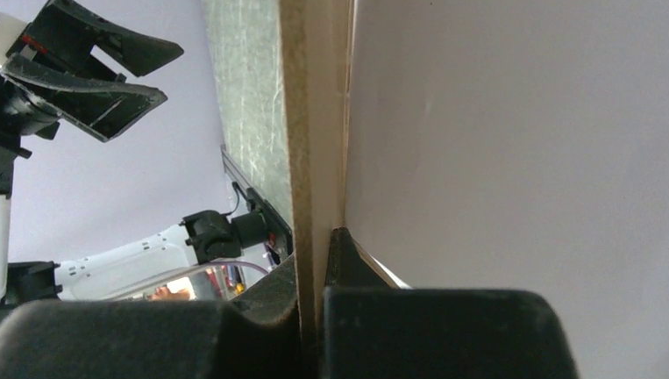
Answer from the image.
Is the distance from the camera to the spot at pixel (x=117, y=106) smaller than the distance from the camera to the spot at pixel (x=579, y=331)?
no
Is the distance from the camera to the spot at pixel (x=446, y=354) smaller than the distance from the camera to the spot at pixel (x=412, y=173)?
yes
Is the distance from the camera to the spot at pixel (x=288, y=214) smaller than the distance from the camera to the spot at pixel (x=646, y=190)?
no
